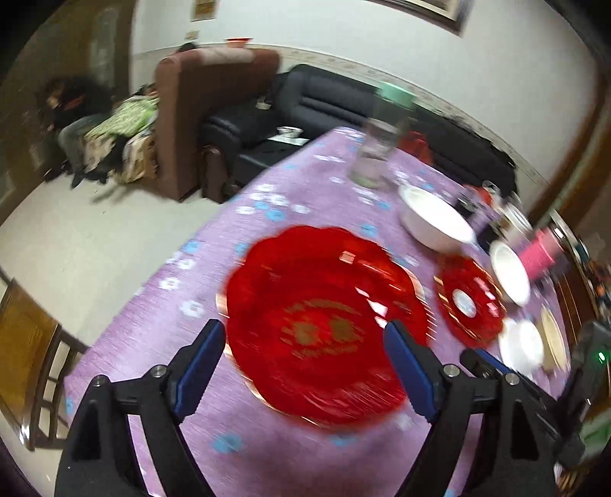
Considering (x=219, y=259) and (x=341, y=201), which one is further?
(x=341, y=201)

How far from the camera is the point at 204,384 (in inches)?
3.13

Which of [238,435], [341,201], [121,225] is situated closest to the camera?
[238,435]

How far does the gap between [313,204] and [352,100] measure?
1.275 meters

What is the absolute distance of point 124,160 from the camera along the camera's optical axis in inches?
43.50

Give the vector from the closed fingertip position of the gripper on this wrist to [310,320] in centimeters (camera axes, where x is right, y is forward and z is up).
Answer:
(0.6, 10.1, -2.9)

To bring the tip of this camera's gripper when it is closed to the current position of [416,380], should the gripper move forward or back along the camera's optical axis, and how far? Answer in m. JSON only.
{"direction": "back", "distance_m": 0.055}

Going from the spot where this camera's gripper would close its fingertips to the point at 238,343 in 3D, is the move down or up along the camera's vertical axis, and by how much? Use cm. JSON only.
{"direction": "down", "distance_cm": 3.5}

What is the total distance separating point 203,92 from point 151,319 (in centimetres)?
120.9

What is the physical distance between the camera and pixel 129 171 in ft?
3.732

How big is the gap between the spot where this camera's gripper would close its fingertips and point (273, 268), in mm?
118

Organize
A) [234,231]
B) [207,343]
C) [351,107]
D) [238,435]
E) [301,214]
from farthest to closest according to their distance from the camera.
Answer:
[351,107], [301,214], [234,231], [238,435], [207,343]

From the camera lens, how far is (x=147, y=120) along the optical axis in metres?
1.075

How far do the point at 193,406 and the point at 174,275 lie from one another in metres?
0.190

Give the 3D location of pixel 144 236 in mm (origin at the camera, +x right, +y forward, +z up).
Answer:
(-908, 1099, 118)

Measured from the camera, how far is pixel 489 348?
0.855ft

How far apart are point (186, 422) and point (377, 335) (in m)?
0.208

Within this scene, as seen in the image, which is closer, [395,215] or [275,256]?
[275,256]

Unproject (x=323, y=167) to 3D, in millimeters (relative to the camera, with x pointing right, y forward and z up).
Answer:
(37, 438, 176)

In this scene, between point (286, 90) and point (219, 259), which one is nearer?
point (219, 259)

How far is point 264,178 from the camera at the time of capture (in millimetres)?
368

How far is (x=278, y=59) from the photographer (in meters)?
1.248

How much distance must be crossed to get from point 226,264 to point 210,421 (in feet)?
0.539

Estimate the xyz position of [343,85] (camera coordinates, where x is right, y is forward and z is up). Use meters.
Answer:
(0.246, 1.194, 1.096)

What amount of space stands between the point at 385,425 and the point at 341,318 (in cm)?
12.6

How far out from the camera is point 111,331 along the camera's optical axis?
0.166 m

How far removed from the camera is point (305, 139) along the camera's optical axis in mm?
1315
